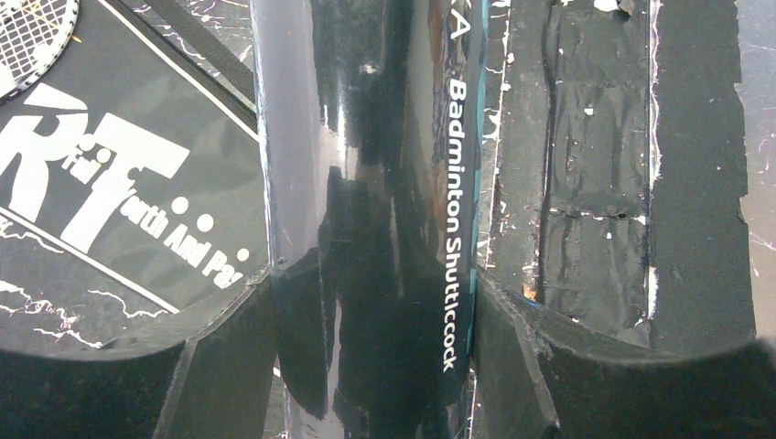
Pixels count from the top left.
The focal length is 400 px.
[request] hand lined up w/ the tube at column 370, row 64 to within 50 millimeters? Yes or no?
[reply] no
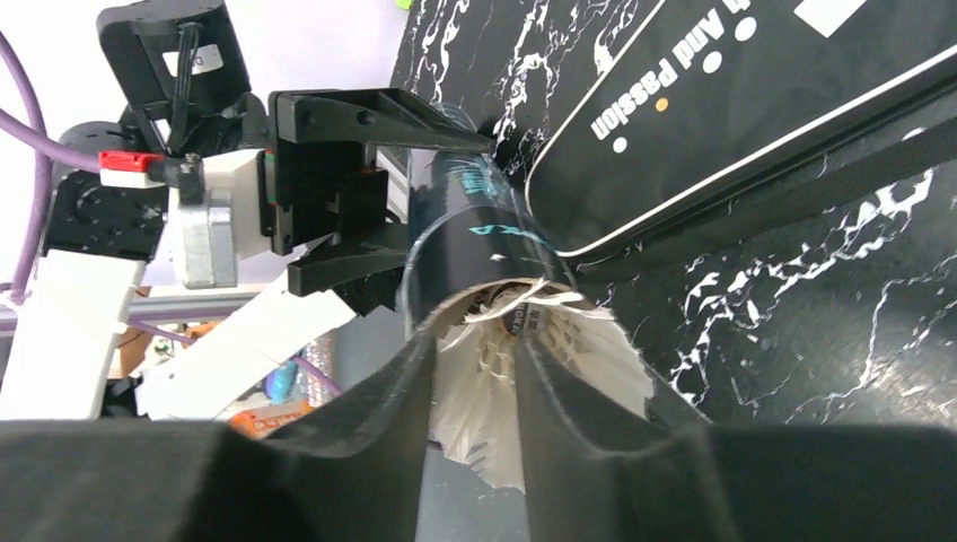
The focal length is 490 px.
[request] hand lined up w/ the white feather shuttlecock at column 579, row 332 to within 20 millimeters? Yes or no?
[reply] no
